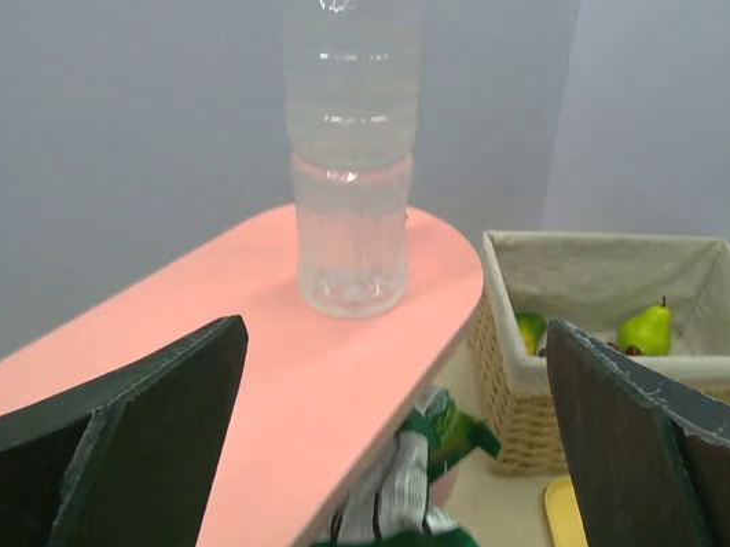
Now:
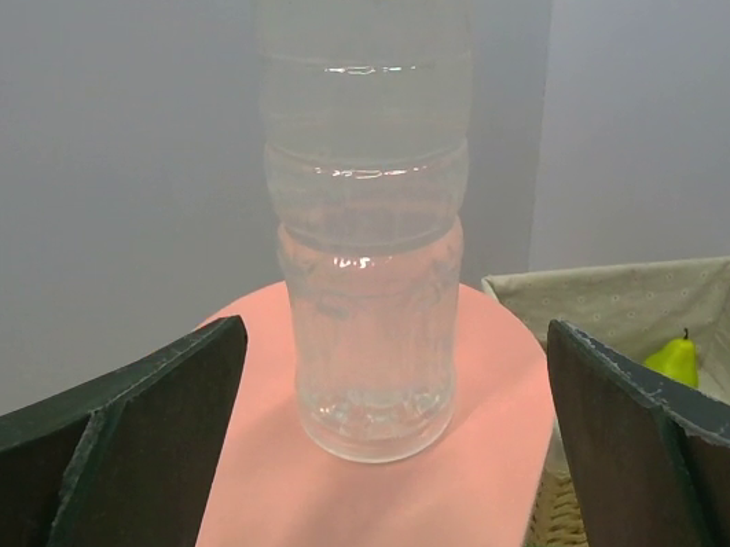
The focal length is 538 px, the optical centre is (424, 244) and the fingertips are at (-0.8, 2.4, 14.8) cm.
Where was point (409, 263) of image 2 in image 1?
[372, 180]
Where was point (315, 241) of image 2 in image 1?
[314, 161]
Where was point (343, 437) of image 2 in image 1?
[325, 297]
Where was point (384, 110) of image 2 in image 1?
[361, 82]
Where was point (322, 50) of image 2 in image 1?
[323, 44]
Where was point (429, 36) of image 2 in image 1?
[392, 38]
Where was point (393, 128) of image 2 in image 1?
[366, 93]
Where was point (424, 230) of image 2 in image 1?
[383, 159]
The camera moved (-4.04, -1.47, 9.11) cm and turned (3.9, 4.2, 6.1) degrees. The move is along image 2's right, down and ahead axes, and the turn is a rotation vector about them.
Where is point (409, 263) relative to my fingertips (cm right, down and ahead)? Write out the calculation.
Same point in image 1: (372, 180)
Lens distortion: small
With the camera's turn undone = (372, 180) rotated by (-3.9, -4.2, -6.1) degrees = (328, 224)
Parallax in x = 328 − 409 = -81 px
Pixels from centre = 328 − 424 = -96 px
Depth = (focal length × move right − pixels from centre × move ahead) ÷ parallax = (538 × (-4.04) − (-96) × 9.11) ÷ (-81) = (-2173.52 − (-874.56)) ÷ (-81) = -1298.96 ÷ (-81) = 16.0 cm
Right of the camera = (x − centre x) × depth ÷ focal length = (409 − 424) × 16.0 ÷ 538 = -0.4 cm
Down from the camera = (y − centre y) × depth ÷ focal length = (263 − 244) × 16.0 ÷ 538 = 0.6 cm
Offset = (right, down, depth) − fingertips = (-0.4, 0.6, 16.0) − (-0.8, 2.4, 14.8) = (0.4, -1.8, 1.2) cm
Is that point where the fingertips would close? no
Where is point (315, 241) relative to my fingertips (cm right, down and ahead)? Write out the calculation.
Same point in image 1: (314, 161)
Lens distortion: small
With the camera's turn undone = (314, 161) rotated by (-3.9, -4.2, -6.1) degrees = (267, 211)
Parallax in x = 267 − 315 = -48 px
Pixels from centre = 267 − 424 = -157 px
Depth = (focal length × move right − pixels from centre × move ahead) ÷ parallax = (538 × (-4.04) − (-157) × 9.11) ÷ (-48) = (-2173.52 − (-1430.27)) ÷ (-48) = -743.25 ÷ (-48) = 15.5 cm
Right of the camera = (x − centre x) × depth ÷ focal length = (315 − 424) × 15.5 ÷ 538 = -3.1 cm
Down from the camera = (y − centre y) × depth ÷ focal length = (241 − 244) × 15.5 ÷ 538 = -0.1 cm
Offset = (right, down, depth) − fingertips = (-3.1, -0.1, 15.5) − (-0.8, 2.4, 14.8) = (-2.3, -2.5, 0.7) cm
Is that point where the fingertips would close? no
